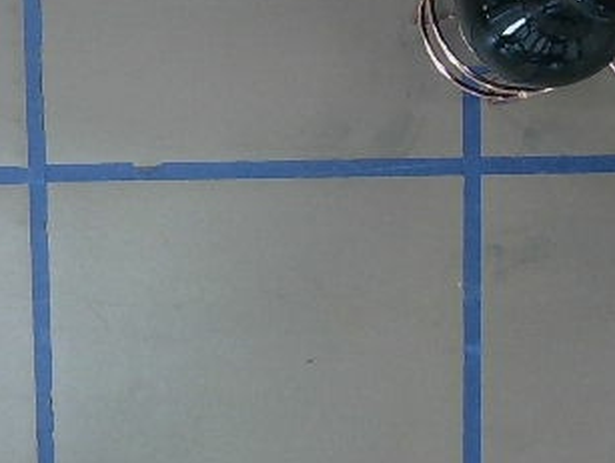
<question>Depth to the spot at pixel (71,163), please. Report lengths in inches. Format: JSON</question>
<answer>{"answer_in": 20.9}</answer>
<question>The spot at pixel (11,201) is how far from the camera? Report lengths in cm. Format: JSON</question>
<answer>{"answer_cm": 53.6}</answer>
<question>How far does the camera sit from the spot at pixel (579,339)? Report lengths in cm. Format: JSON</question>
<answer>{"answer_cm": 52.2}</answer>
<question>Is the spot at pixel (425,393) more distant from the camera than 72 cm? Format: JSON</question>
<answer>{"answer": false}</answer>
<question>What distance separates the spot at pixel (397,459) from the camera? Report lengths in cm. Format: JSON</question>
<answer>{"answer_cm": 53.5}</answer>
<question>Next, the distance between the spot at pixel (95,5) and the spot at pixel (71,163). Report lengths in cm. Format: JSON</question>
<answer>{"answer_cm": 8.9}</answer>
